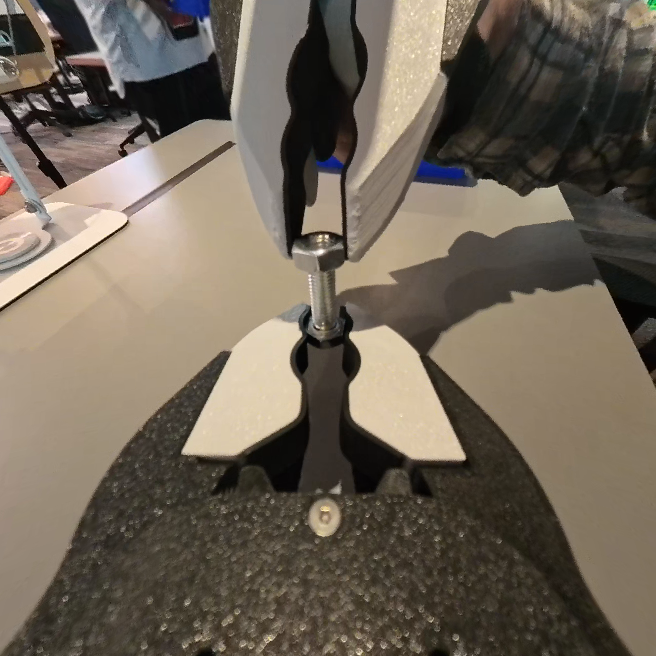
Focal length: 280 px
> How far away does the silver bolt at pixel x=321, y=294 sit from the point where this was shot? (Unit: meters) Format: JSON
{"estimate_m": 0.100}
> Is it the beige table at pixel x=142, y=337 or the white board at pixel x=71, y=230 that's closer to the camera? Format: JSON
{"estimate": "beige table"}
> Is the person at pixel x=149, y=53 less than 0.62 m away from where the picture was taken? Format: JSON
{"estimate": false}
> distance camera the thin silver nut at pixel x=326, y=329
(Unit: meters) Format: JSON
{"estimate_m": 0.111}
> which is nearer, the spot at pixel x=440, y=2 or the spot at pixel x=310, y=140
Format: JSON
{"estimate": "spot at pixel x=440, y=2"}
